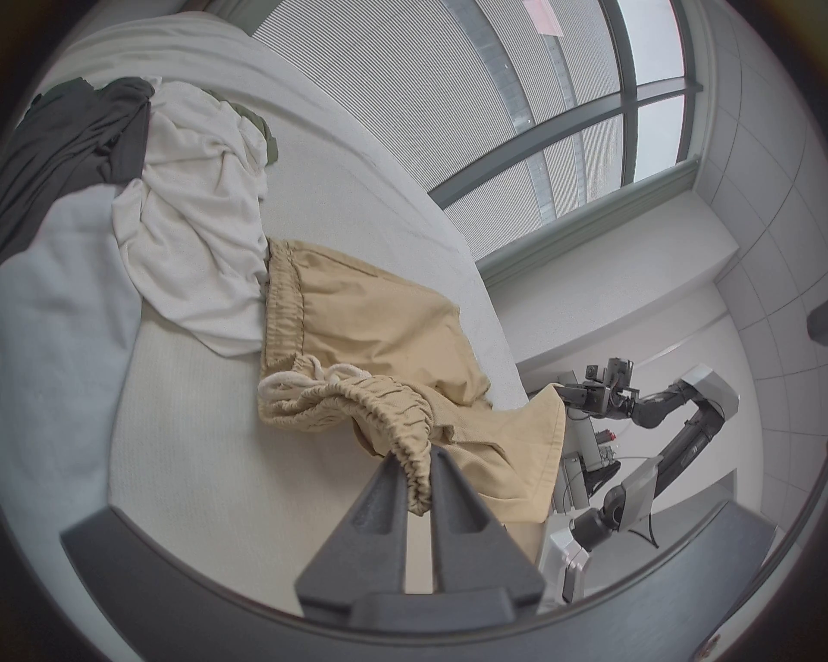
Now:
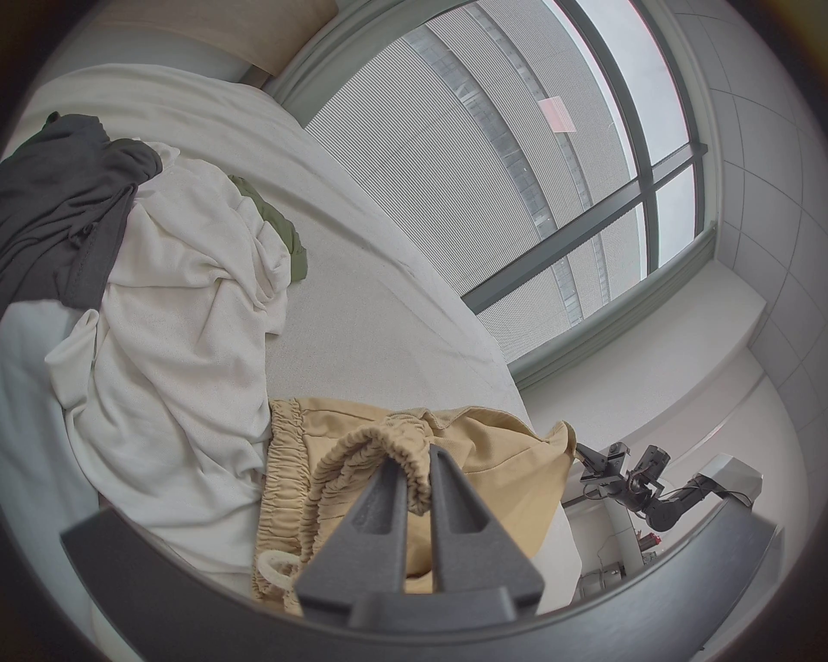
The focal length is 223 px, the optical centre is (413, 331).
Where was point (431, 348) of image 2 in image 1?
[393, 225]
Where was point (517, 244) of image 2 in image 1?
[486, 139]
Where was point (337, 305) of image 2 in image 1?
[306, 183]
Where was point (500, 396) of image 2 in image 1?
[464, 280]
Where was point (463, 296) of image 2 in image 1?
[431, 190]
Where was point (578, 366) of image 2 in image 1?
[544, 266]
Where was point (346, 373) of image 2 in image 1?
[319, 230]
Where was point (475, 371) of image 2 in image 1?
[437, 252]
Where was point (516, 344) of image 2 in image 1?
[484, 241]
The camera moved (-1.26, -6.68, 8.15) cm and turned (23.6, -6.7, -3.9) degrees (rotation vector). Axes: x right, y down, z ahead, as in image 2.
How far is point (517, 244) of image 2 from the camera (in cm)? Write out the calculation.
Match in image 1: (486, 139)
Lens distortion: too large to triangulate
Depth ≈ 125.8 cm
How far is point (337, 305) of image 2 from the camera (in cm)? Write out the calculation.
Match in image 1: (306, 183)
Lens distortion: too large to triangulate
Depth ≈ 28.9 cm
